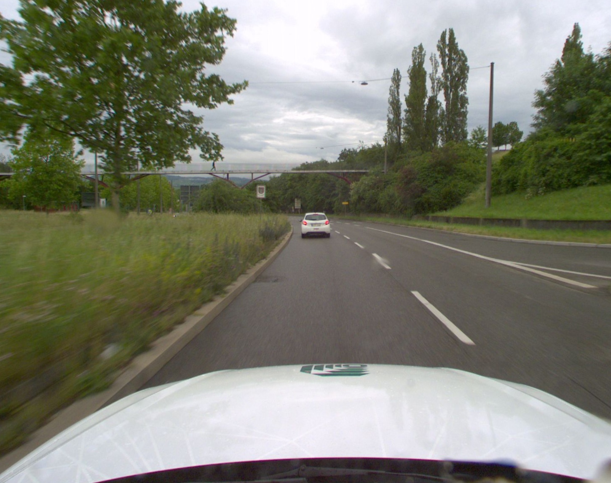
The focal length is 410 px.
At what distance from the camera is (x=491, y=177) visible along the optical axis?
105 feet

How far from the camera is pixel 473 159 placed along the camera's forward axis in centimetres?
4193

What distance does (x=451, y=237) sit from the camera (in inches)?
849

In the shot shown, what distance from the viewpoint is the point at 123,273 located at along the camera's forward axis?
5553mm

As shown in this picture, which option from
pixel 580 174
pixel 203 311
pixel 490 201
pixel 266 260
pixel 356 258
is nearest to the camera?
pixel 203 311

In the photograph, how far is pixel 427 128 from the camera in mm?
74079

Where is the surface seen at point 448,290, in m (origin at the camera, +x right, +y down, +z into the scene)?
(2.72, 0.91, 7.71)

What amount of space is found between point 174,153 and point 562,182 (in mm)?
22002

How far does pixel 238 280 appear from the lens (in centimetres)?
859

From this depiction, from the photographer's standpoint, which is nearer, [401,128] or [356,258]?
[356,258]

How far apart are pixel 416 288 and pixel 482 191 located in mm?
29909

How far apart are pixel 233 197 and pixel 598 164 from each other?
91.4ft

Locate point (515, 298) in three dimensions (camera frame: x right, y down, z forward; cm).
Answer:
(356, 95, 681)

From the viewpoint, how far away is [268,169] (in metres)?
66.9

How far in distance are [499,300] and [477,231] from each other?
16.6 meters

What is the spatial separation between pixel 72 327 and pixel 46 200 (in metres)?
53.2

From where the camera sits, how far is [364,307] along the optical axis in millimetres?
6508

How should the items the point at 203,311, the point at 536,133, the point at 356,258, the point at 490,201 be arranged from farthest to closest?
the point at 490,201
the point at 536,133
the point at 356,258
the point at 203,311

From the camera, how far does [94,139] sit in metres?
13.5

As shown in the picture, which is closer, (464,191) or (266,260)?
(266,260)

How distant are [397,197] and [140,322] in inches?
1610

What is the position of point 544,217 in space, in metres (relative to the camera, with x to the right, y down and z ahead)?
(11.79, -1.15, 19.49)

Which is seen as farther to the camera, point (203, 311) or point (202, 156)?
point (202, 156)
